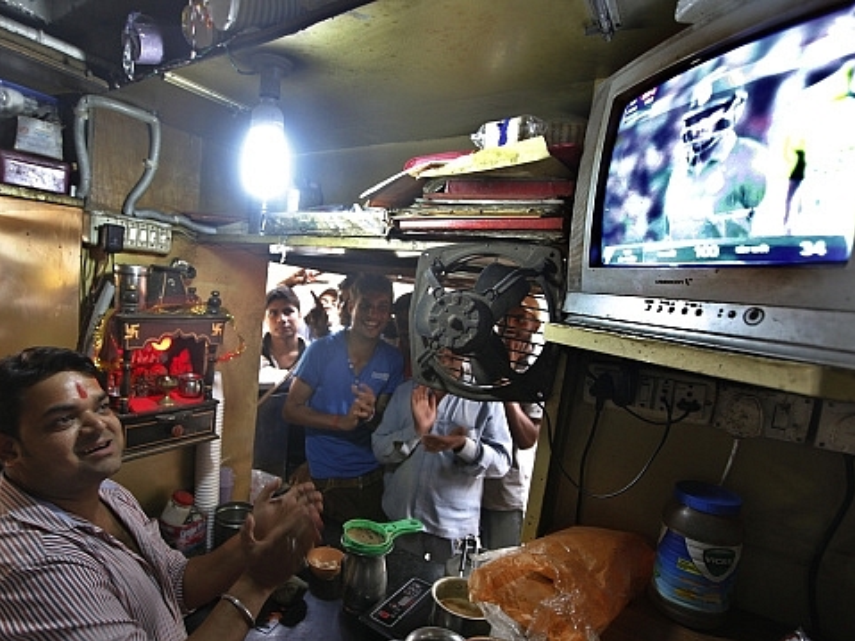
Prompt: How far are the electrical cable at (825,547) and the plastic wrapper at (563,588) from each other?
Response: 0.353 metres

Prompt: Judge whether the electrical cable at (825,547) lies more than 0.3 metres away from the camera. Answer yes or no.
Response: yes

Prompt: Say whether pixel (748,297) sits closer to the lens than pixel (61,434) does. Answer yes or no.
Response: yes

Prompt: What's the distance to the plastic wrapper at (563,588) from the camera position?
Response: 0.772 metres

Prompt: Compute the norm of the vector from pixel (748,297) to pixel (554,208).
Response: 0.329 metres

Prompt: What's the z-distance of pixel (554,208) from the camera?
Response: 0.826 metres

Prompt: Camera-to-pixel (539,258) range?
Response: 0.828 metres

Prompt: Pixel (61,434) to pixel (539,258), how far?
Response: 0.796 metres

